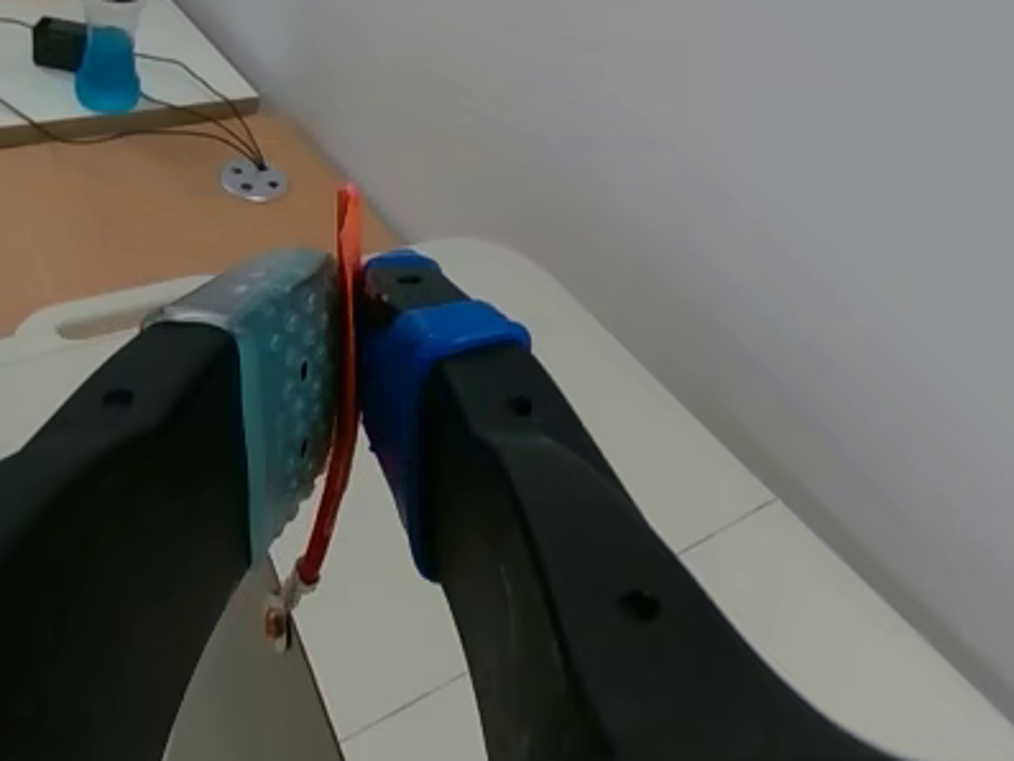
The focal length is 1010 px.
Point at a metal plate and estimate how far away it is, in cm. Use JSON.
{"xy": [243, 182], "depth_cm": 106.8}
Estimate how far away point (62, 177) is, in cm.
99.5
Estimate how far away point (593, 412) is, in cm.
60.6
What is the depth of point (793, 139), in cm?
69.0
